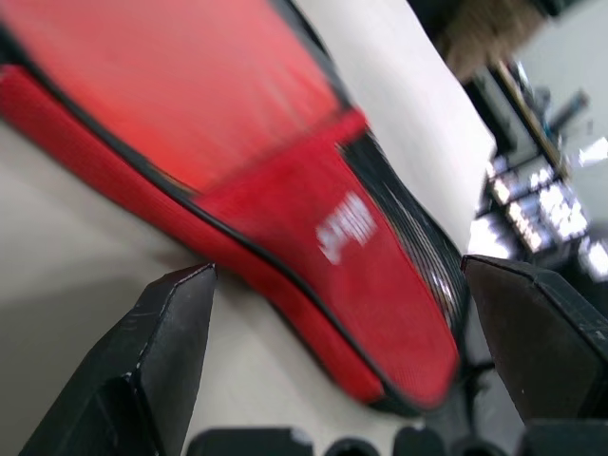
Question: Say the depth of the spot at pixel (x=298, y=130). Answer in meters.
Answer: Around 0.170 meters.

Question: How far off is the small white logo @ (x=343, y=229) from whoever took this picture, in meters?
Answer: 0.156 meters or so.

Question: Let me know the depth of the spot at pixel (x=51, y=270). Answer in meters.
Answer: The depth is 0.089 meters.

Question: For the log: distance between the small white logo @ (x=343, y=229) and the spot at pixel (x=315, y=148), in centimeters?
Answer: That's roughly 4.0 centimeters.

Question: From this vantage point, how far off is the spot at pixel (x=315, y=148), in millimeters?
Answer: Estimated at 169 millimeters.

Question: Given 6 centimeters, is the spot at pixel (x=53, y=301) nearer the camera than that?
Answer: No

